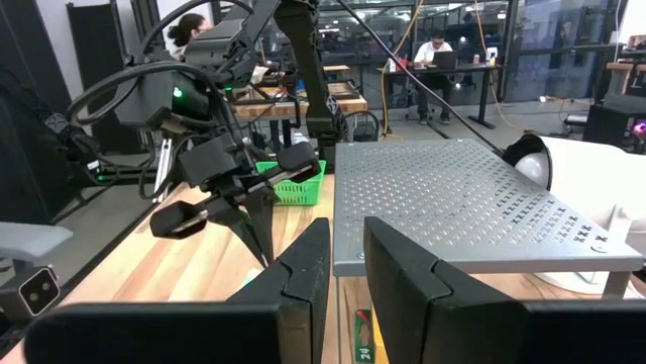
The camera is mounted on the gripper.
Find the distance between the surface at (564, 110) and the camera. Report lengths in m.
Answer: ~3.93 metres.
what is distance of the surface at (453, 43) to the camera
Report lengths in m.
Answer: ~3.82 metres.
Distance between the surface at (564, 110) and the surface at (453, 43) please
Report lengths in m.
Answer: ~1.58 metres.
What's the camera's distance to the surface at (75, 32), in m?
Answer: ~3.11 metres.
